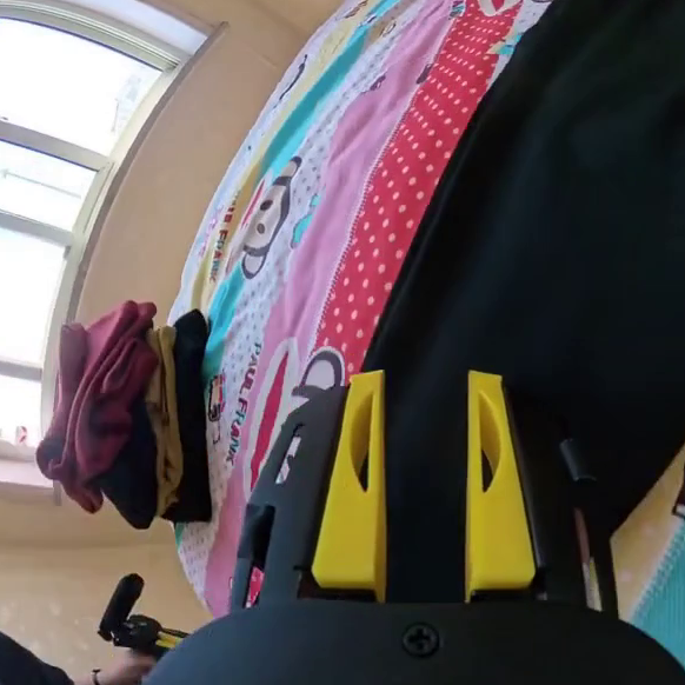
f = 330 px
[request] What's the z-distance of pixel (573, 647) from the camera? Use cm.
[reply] 2.8cm.
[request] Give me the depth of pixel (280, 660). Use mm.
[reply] 38mm, roughly.
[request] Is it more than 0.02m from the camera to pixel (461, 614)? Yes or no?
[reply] Yes
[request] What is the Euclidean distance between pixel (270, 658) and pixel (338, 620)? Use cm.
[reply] Around 1.4cm, point to point.
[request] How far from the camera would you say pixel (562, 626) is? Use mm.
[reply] I'd estimate 32mm.
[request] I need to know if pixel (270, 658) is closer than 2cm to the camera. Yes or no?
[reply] No
